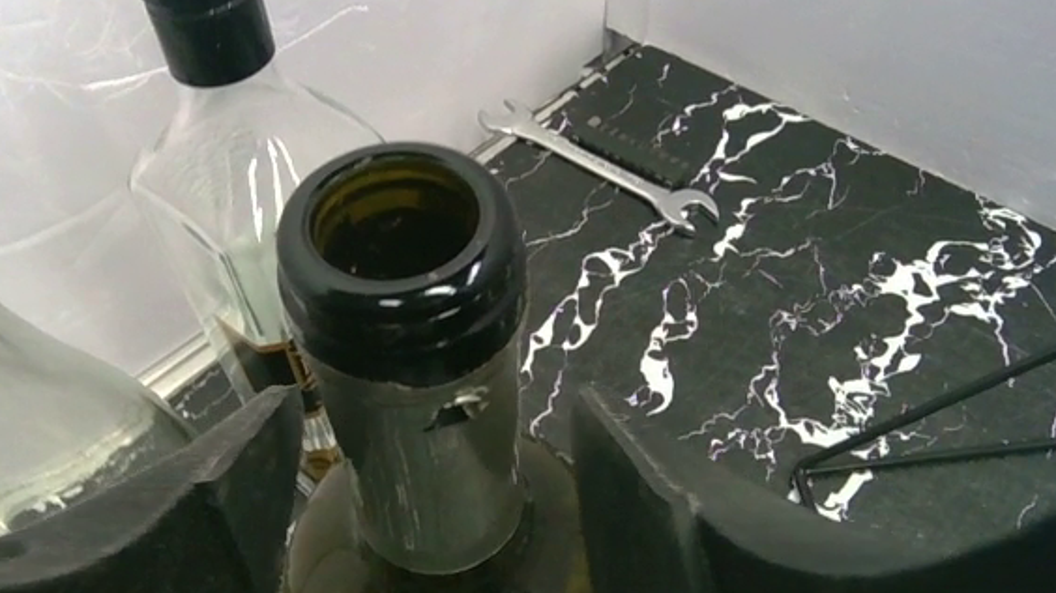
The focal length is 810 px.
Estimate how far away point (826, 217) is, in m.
0.474
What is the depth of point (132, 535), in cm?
7.8
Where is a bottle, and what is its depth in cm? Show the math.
Position in the image: (253, 131)
Endpoints: (141, 205), (337, 106)
Size in pixels = √((337 − 141)² + (205 − 106)²) = 220 px
Real size ≈ 6.5 cm
Distance from the camera = focal length × real size / size in pixels = 810 × 6.5 / 220 = 23.9 cm
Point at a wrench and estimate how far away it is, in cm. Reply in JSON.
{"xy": [512, 122], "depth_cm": 54.3}
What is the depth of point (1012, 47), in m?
0.425
